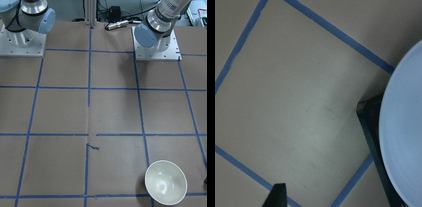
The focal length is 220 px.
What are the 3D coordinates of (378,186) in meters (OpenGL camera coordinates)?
(0.086, -0.118, -0.314)

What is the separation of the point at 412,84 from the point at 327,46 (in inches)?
4.76

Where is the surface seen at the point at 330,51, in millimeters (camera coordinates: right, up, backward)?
(16, 70, -303)

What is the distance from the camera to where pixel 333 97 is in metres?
0.31

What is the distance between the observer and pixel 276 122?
329mm

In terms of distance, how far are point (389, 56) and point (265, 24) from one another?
17.3cm

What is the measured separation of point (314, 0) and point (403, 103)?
17.6 centimetres

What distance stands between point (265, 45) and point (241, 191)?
22.3cm

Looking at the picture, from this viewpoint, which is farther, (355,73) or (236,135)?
(236,135)

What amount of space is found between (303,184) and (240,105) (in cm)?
14.9

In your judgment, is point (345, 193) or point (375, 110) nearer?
point (375, 110)

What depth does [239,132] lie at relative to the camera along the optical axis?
342 millimetres

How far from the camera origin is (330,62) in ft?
1.00

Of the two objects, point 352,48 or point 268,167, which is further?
point 268,167

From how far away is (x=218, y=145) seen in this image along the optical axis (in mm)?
351

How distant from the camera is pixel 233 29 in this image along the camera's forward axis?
12.75 inches

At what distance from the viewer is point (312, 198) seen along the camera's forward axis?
1.093 feet

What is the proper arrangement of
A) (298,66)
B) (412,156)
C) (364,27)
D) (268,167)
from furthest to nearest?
(268,167)
(298,66)
(364,27)
(412,156)

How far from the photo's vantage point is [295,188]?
0.34 metres

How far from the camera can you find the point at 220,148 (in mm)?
351

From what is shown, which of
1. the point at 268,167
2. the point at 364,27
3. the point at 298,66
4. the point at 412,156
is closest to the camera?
the point at 412,156

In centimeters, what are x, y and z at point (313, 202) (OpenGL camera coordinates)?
(-0.7, -14.7, -33.4)

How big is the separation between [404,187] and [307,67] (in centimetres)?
19.4
